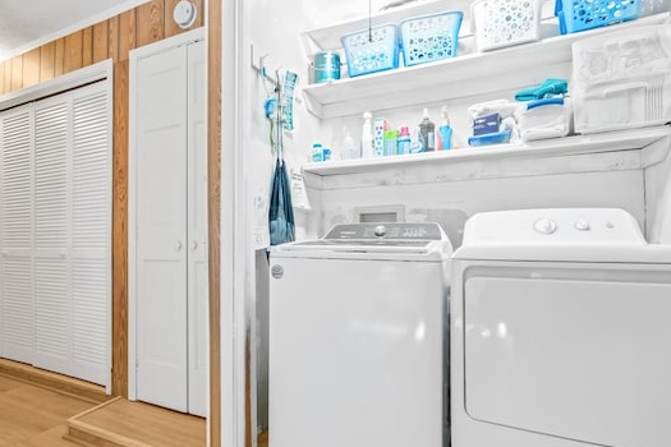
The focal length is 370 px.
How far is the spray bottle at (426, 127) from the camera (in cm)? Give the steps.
Edges: (426, 108), (427, 152)
Actual size: about 24.0 cm
Size in the image = sqrt((427 - 426)^2 + (152 - 108)^2) = 44 px
Depth = focal length * actual size / size in the image = 370 * 24.0 / 44 = 201.8 cm
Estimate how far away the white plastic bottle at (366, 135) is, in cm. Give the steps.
Edges: (367, 112), (367, 158)
Actual size: about 27.0 cm
Size in the image = 158 - 112 = 46 px
Depth = focal length * actual size / size in the image = 370 * 27.0 / 46 = 217.2 cm
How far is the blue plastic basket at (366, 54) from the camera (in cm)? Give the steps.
Edges: (344, 54), (399, 43)
Actual size: about 30.7 cm
Size in the image = sqrt((399 - 344)^2 + (54 - 43)^2) = 56 px
Depth = focal length * actual size / size in the image = 370 * 30.7 / 56 = 202.8 cm
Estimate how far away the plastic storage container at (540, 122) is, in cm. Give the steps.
Edges: (516, 119), (572, 119)
Actual size: about 23.9 cm
Size in the image = 572 - 516 = 56 px
Depth = focal length * actual size / size in the image = 370 * 23.9 / 56 = 157.9 cm
